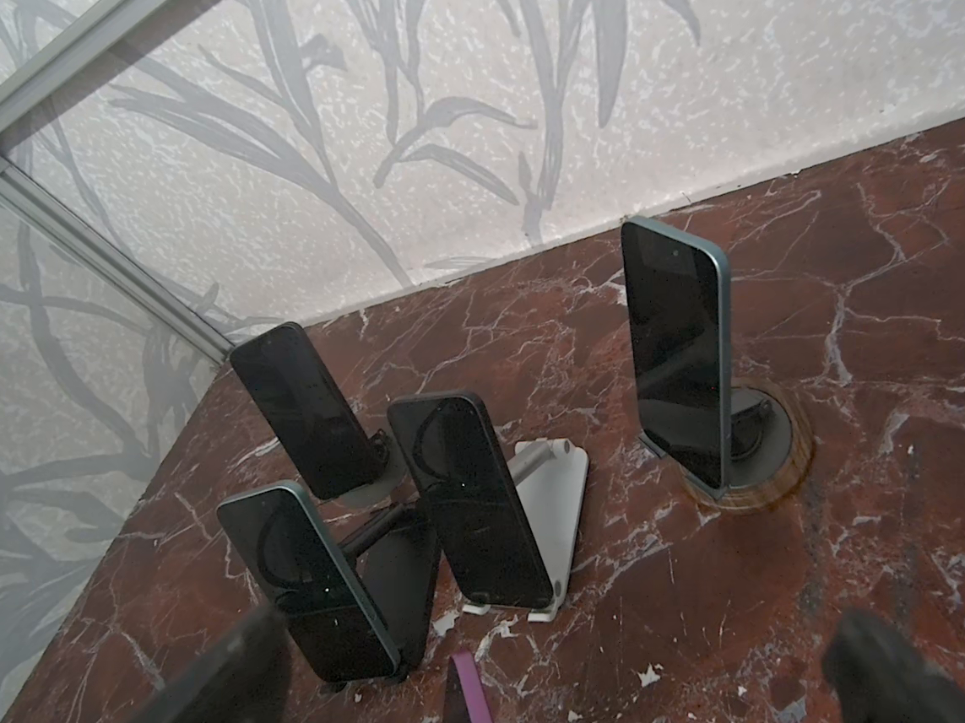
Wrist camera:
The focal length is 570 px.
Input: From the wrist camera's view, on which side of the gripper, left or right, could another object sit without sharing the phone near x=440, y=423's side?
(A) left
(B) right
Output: (B)
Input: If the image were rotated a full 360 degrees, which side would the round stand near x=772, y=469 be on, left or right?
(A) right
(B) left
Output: (A)
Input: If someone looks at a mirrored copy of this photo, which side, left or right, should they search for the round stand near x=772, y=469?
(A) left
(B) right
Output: (A)
